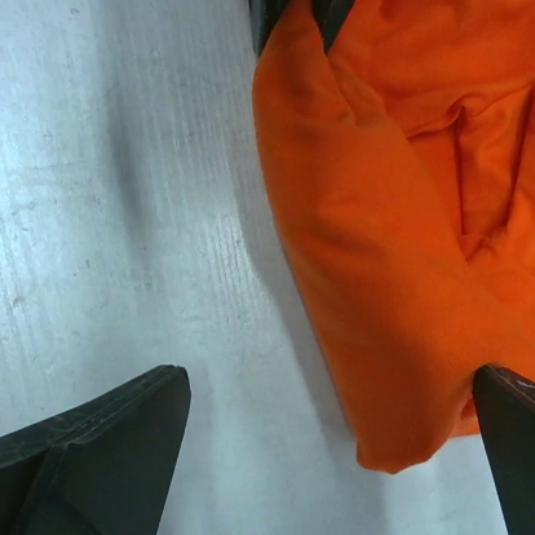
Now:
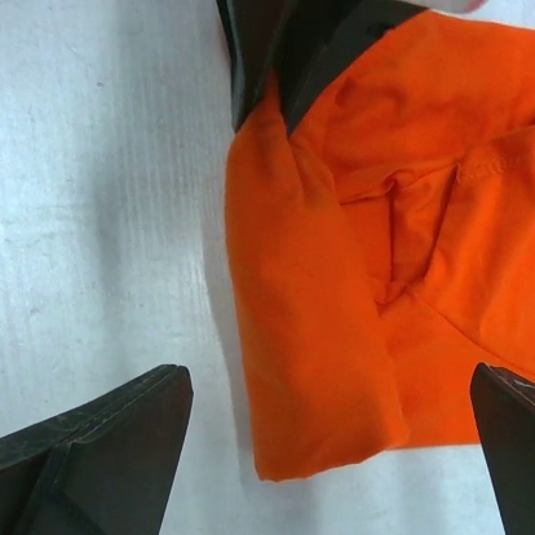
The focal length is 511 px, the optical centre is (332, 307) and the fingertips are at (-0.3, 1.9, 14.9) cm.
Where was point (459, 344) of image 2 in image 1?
out of view
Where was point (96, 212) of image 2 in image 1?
[83, 173]
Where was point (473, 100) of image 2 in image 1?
out of view
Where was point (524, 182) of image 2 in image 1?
out of view
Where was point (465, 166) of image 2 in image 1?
out of view
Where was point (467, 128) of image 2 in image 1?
out of view
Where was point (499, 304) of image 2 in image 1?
out of view
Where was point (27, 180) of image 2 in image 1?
out of view
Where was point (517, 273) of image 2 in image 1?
out of view
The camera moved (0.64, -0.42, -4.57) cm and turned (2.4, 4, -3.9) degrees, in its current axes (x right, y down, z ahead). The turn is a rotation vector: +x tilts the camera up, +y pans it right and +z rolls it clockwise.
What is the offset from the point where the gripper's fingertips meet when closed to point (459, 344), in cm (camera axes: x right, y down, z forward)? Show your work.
Same point in image 1: out of view, so can't triangulate
Depth by eye: about 26.8 cm
Right of the camera = (x - centre x) * depth / focal length = (459 - 332) * 26.8 / 511 = 6.7 cm
Down from the camera = (y - centre y) * depth / focal length = (344 - 307) * 26.8 / 511 = 1.9 cm
From the fingertips = (right, down, depth) - fingertips = (6.7, 1.9, 26.8) - (-0.3, 1.9, 14.9) = (7.0, 0.0, 11.9) cm
Between the fingers? no
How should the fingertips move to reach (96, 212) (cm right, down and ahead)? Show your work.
Same point in image 1: (83, 173)
Lens distortion: small
Without the rotation = (83, 173) rotated by (-2.4, -4, 3.9) degrees = (50, 173)
Parallax in x = 50 - 96 = -46 px
Pixels from centre = 50 - 332 = -282 px
Depth = (focal length * move right - pixels from centre * move ahead) / parallax = (511 * 0.64 - (-282) * (-4.57)) / (-46) = (327.04 - 1288.74) / (-46) = -961.7 / (-46) = 20.9 cm
Right of the camera = (x - centre x) * depth / focal length = (96 - 332) * 20.9 / 511 = -9.7 cm
Down from the camera = (y - centre y) * depth / focal length = (212 - 307) * 20.9 / 511 = -3.9 cm
From the fingertips = (right, down, depth) - fingertips = (-9.7, -3.9, 20.9) - (-0.3, 1.9, 14.9) = (-9.4, -5.8, 6.0) cm
Between the fingers? no
